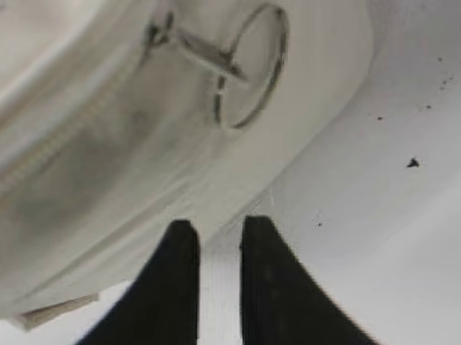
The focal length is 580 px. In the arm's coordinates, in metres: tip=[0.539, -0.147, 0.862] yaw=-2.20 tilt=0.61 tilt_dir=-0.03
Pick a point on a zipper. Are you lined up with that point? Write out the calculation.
Zipper: pixel (249, 65)
Where the gripper would land if lowered vertically: (307, 233)
Gap right in the picture ≈ 0.006 m (measured parallel to the ground, though from here the point appears left of the landing spot)
Gap up in the picture ≈ 0.043 m
Picture right, in the arm's axes = (cos(yaw), sin(yaw)) = (cos(-2.20), sin(-2.20)) = (-0.589, -0.808)
Picture up, in the arm's axes = (-sin(yaw), cos(yaw)) = (0.808, -0.589)
Move = gap right × picture right + gap up × picture up = 0.006 × (-0.589, -0.808) + 0.043 × (0.808, -0.589) = (0.031, -0.030) m
Target = tip + move = (0.539, -0.147) + (0.031, -0.030) = (0.570, -0.177) m
Length of the move = √(0.031² + (-0.030)²) = 0.043 m
Lined up (within 0.02 m)? 0.043 ≥ 0.02, so no
